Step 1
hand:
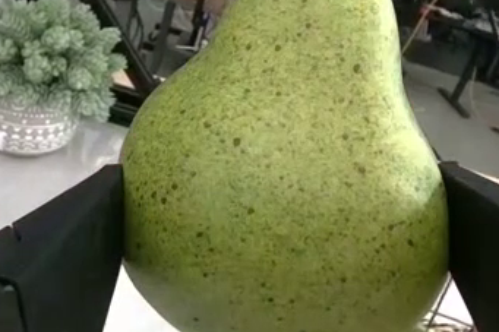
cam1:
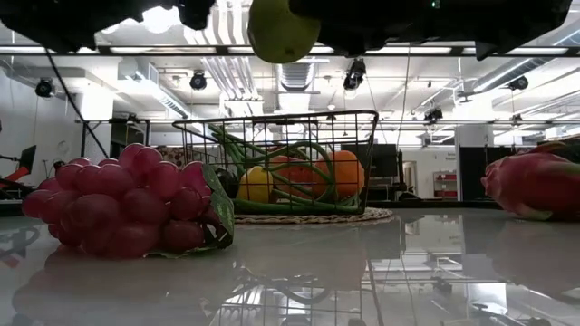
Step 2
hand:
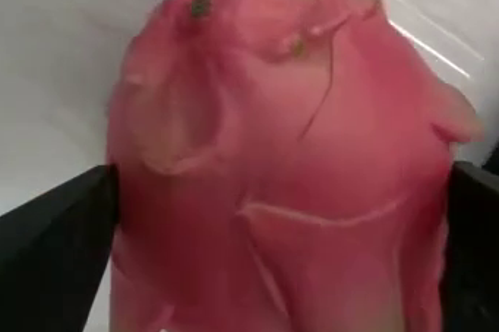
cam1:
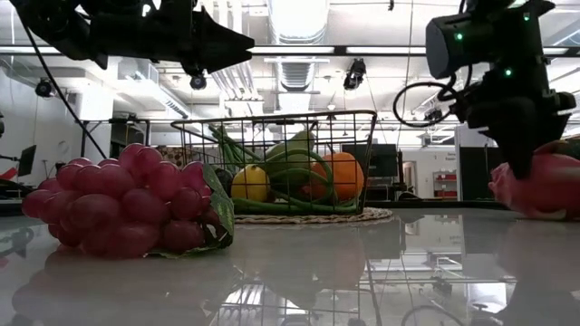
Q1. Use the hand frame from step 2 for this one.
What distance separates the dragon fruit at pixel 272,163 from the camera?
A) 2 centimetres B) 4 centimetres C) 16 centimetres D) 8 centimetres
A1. D)

